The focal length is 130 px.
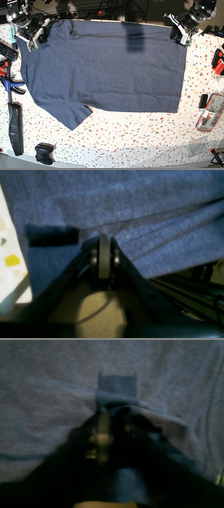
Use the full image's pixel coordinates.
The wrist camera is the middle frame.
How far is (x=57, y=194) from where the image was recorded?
117mm

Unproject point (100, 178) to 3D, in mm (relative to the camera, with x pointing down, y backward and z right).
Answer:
(-72, -121, -11)

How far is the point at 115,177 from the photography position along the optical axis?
0.398 feet

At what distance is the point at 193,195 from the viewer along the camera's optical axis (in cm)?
12.2

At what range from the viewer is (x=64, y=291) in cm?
6.3

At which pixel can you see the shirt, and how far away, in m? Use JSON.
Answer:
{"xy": [138, 205], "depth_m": 0.120}

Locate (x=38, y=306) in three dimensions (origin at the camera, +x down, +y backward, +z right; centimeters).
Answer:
(2.4, -5.4, -3.3)

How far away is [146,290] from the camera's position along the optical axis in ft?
0.22

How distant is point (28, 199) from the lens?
11.5cm

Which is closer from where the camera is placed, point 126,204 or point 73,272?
point 73,272

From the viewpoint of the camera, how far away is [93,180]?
0.393 ft

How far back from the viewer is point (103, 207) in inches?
4.63

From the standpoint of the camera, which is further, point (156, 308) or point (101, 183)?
point (101, 183)

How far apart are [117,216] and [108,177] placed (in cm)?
3.9

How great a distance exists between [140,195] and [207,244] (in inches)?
3.23

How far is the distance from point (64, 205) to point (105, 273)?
74mm
